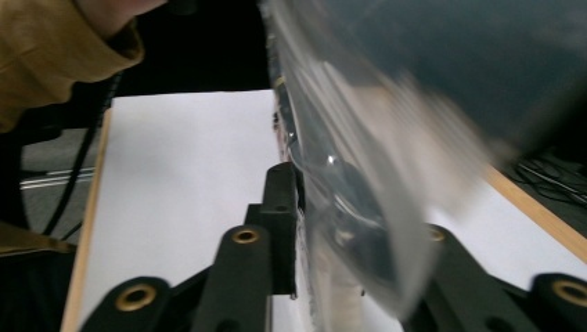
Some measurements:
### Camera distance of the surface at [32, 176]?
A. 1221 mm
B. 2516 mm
A

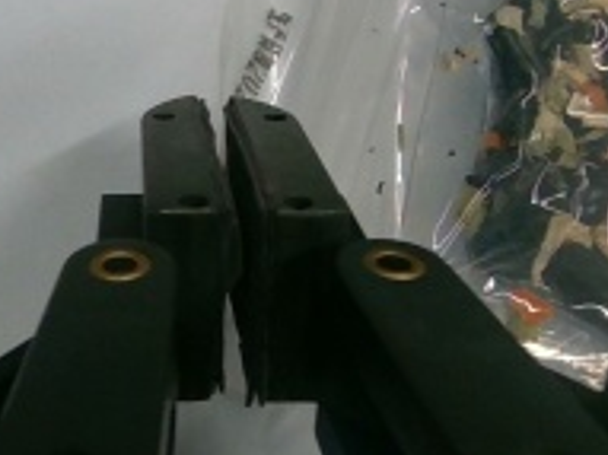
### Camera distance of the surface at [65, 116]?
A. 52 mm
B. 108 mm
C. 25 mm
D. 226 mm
B

